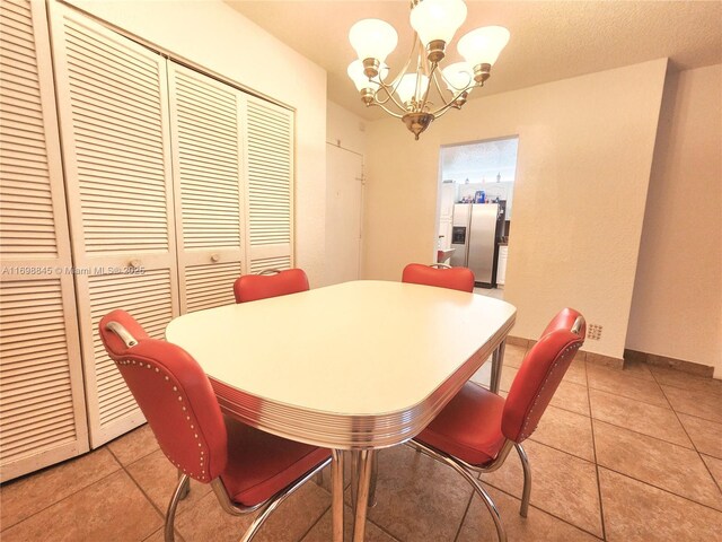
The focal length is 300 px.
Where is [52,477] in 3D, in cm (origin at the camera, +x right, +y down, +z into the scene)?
(-139, 93, 133)

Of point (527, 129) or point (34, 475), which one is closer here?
point (34, 475)

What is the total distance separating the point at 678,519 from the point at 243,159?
283cm

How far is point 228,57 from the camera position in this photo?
1.86m

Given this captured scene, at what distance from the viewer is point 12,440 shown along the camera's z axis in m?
1.27

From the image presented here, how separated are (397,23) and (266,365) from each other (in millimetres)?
2173

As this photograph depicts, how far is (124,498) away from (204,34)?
239 centimetres

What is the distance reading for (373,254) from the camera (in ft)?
12.6

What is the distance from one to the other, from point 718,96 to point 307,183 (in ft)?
10.5

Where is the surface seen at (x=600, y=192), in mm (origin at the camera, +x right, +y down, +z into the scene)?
(1993, -652, 2465)

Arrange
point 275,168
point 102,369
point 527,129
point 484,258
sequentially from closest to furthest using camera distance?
point 102,369
point 275,168
point 527,129
point 484,258

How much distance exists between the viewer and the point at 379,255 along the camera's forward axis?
149 inches

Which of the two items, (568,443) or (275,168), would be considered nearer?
(568,443)

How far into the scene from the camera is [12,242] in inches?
47.0

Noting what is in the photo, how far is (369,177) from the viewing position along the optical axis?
3748 mm

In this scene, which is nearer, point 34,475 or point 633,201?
point 34,475

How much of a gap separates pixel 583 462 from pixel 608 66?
279 cm

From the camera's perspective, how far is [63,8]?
1262 millimetres

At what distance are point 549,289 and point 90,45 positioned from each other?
3.49 metres

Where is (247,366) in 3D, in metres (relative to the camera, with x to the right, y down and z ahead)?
(-0.30, 0.25, 0.77)

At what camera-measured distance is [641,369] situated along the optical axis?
2504 millimetres

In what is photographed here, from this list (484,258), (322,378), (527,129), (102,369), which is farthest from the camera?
(484,258)

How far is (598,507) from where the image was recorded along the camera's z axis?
1234mm
